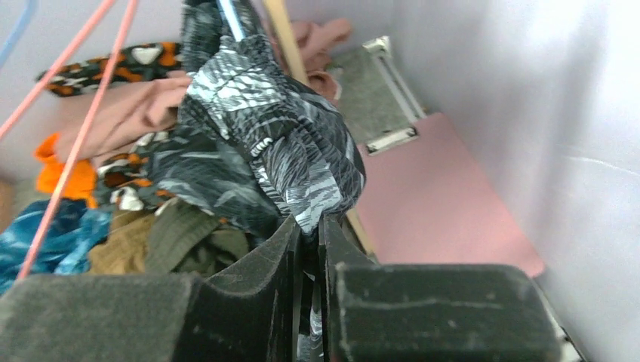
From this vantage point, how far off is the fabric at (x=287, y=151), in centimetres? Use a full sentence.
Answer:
The distance between the lens and the fabric at (x=287, y=151) is 14.3 centimetres.
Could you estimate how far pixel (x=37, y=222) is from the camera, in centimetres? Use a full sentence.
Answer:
The estimated depth of pixel (x=37, y=222) from the camera is 54.8 centimetres.
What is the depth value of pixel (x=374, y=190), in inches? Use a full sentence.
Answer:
Measured from the camera, pixel (x=374, y=190) is 22.0 inches away.
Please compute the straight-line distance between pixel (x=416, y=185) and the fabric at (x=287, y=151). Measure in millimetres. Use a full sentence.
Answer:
The estimated distance from the fabric at (x=287, y=151) to pixel (x=416, y=185) is 442 millimetres.
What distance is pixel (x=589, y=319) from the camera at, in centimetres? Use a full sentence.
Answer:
From the viewpoint of this photo, pixel (x=589, y=319) is 41.6 centimetres away.
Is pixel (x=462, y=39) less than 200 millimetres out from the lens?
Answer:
no
